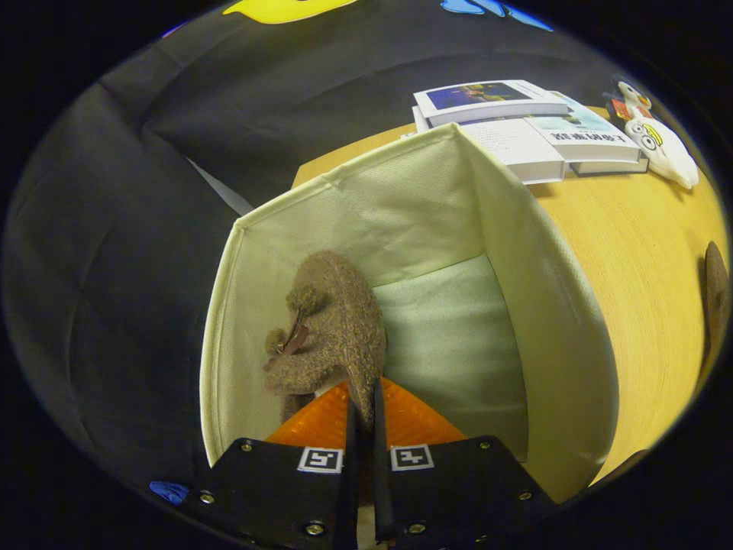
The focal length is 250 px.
Of the two, the fuzzy brown shoe seen at 336,328 and point 440,395, the one nearest the camera is the fuzzy brown shoe seen at 336,328.
Of the two, the open box seen at 557,305 and point 231,377, the one nearest the camera is the open box seen at 557,305.
Of the two, point 196,421 and point 211,162, the one nearest the camera is point 196,421.
Of the two, point 257,324 and point 396,247, the one nearest the camera is point 257,324.
